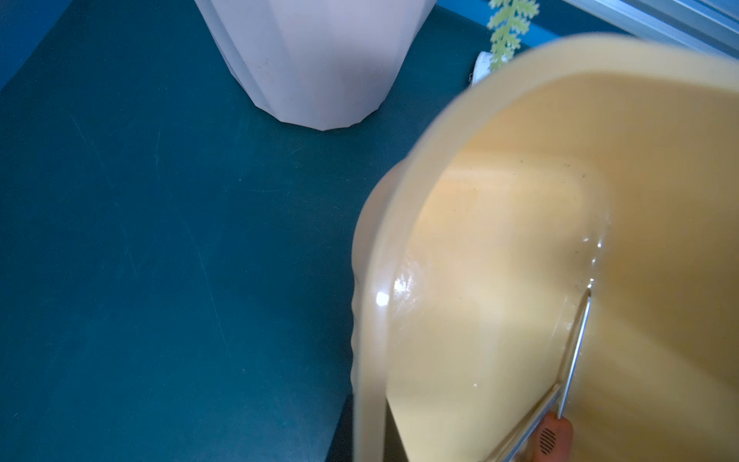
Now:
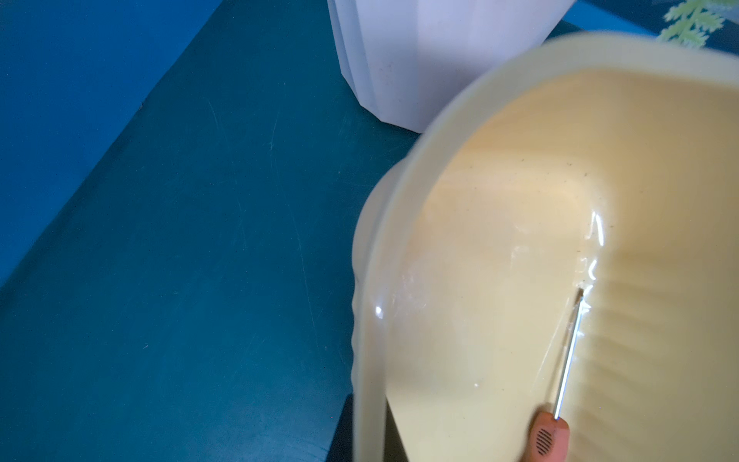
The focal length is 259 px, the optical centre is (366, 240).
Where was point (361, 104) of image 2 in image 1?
[257, 105]
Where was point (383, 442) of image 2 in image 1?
on the gripper
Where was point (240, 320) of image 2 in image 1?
[137, 366]
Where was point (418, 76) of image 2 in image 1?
[299, 72]
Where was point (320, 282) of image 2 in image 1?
[230, 305]
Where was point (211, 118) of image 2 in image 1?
[72, 137]
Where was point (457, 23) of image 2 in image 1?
[315, 12]
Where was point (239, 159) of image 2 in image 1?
[115, 181]
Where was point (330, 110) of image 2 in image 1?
[222, 114]
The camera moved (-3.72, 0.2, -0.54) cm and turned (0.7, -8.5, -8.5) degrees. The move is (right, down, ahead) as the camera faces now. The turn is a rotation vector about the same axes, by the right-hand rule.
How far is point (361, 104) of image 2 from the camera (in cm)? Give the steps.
Match in image 1: (257, 105)
Lens distortion: small, but non-square pixels can throw off triangulation
Estimated depth ≈ 23.0 cm
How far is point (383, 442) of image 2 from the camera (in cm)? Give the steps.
Match in image 1: it moves with the camera, so can't triangulate
Estimated depth ≈ 6.8 cm
